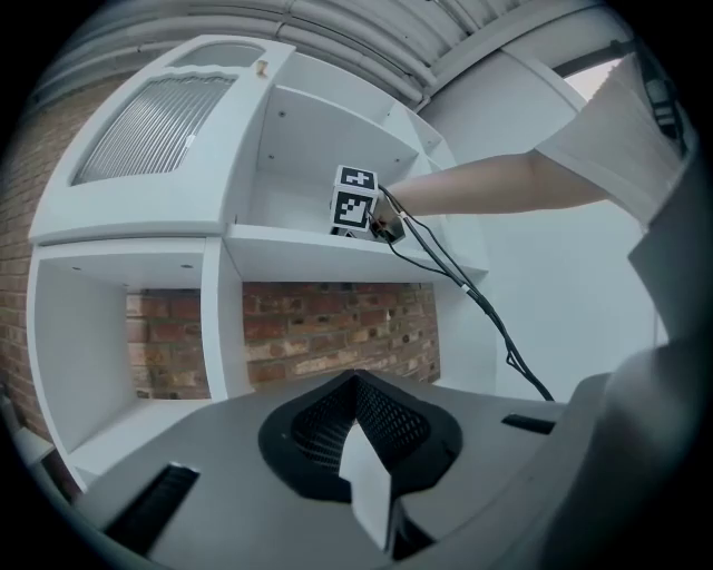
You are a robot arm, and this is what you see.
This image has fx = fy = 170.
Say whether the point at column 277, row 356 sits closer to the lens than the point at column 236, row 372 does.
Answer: Nope.
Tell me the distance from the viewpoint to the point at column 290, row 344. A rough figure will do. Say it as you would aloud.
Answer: Forty-three centimetres.
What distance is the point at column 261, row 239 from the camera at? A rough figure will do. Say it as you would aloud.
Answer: Fifteen centimetres.
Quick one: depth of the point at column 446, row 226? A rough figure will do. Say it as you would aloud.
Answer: Thirty-seven centimetres.
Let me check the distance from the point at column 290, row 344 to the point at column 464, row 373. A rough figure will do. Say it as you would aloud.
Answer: Sixty-six centimetres.
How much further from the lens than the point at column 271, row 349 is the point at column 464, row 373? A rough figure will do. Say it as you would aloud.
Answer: Sixteen centimetres.
